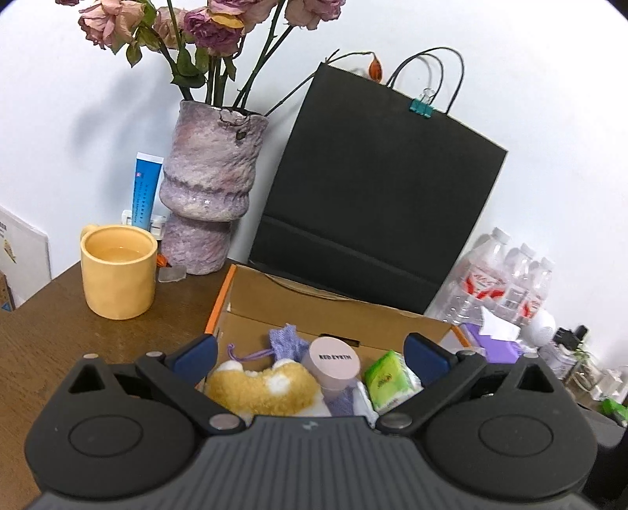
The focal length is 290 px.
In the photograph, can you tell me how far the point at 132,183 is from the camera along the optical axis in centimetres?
47.3

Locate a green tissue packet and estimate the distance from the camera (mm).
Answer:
(387, 378), 305 mm

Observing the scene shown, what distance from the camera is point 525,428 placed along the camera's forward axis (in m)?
0.045

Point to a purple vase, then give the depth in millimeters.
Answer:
[209,188], 341 millimeters

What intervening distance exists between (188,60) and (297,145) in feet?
0.597

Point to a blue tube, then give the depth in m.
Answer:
(146, 192), 0.380 m

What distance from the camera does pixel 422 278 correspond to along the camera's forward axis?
368mm

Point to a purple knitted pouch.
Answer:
(286, 345)

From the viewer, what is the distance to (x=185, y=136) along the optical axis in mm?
314

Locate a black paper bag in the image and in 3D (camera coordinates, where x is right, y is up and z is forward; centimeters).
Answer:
[373, 204], at (7.4, 7.1, 33.8)

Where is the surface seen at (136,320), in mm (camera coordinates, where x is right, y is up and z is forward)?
(-204, -65, 296)

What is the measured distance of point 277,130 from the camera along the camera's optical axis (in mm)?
416

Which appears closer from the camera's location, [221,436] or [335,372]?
[221,436]

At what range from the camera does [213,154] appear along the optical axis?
0.323 metres

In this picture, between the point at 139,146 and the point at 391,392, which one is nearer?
the point at 391,392

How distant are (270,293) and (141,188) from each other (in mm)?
254

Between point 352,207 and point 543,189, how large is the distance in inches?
15.64

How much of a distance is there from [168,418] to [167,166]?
0.365 m

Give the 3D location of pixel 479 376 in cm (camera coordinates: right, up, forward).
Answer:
(5.4, -3.6, 7.9)

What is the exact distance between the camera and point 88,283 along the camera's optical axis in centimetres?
25.6

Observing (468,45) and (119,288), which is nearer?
(119,288)

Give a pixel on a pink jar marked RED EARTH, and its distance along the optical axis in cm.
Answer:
(334, 362), 27.9 cm

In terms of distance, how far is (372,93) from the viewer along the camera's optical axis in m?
0.289
